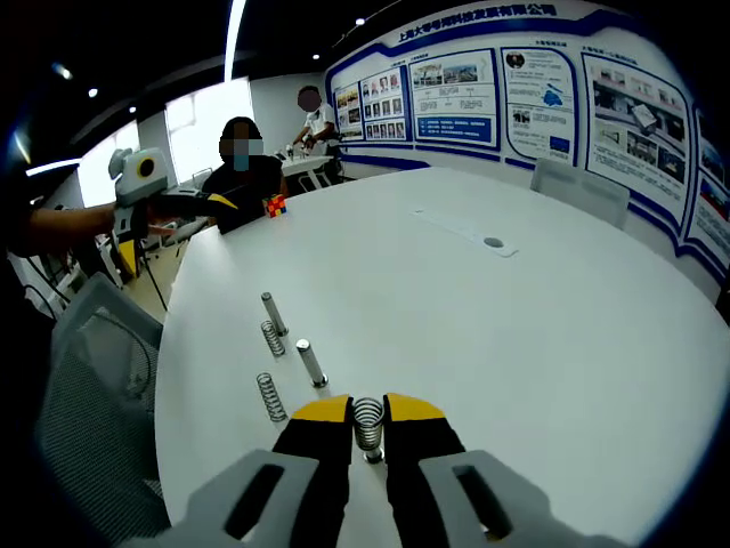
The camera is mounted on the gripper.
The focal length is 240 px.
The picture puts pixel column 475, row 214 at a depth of 20.9 in.
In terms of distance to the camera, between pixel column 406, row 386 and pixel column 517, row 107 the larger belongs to pixel column 517, row 107.
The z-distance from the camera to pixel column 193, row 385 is 8.1 in.
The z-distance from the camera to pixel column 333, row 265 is 15.3 in.
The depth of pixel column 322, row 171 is 91.5 in.
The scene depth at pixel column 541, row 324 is 9.3 in.
